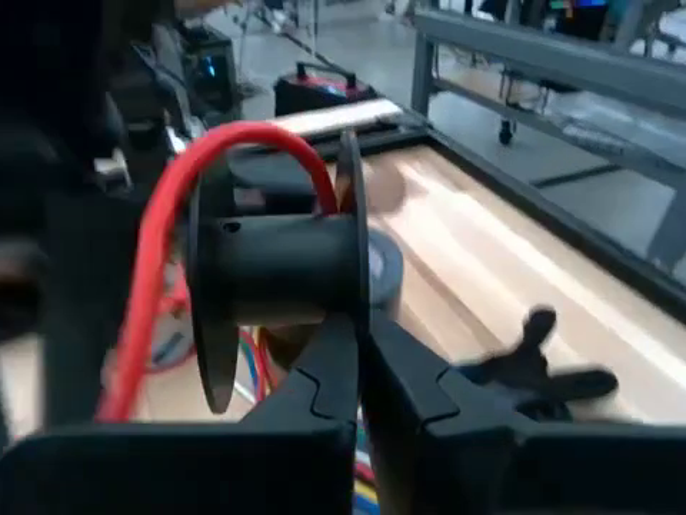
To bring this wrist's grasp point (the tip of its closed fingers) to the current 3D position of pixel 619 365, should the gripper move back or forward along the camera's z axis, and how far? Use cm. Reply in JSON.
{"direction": "forward", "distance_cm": 24.5}

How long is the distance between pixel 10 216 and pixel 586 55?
5.004 ft

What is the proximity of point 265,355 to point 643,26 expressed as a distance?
3.67 meters

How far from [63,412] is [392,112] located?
71.1 centimetres

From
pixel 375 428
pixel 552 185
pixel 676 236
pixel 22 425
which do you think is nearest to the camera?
pixel 375 428

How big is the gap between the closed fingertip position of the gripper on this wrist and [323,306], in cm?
1.3

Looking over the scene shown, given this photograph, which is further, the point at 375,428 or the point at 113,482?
the point at 375,428

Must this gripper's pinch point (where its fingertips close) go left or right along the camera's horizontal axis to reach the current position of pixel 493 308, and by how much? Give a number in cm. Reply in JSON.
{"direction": "right", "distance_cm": 12.4}

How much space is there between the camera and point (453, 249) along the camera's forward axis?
46.8cm

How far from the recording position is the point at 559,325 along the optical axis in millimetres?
387

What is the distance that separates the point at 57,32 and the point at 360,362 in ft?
0.34

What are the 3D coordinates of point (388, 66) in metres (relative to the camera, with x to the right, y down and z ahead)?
(0.342, -1.481, 3.629)

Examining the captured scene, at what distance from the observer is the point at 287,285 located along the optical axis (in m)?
0.12

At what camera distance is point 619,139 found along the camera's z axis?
1387 millimetres

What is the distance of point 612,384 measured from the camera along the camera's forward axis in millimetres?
314

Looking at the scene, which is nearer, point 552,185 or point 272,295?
point 272,295

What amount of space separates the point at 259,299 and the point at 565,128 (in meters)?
1.62

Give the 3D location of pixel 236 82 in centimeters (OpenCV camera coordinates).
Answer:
(-59.3, -97.0, 253.3)

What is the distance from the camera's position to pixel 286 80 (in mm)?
2131

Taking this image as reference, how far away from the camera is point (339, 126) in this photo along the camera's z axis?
0.67 m

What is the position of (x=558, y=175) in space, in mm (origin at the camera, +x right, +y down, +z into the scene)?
(998, -384, 2236)

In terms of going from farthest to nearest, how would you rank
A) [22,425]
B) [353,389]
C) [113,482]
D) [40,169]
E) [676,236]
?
[676,236] → [22,425] → [40,169] → [353,389] → [113,482]

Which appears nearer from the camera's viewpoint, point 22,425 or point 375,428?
point 375,428

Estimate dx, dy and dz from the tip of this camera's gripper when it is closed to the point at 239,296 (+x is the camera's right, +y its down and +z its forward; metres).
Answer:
(-0.029, -0.008, 0.008)

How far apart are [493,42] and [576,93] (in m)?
0.33

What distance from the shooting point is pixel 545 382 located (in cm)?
30.4

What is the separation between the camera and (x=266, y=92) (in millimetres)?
3160
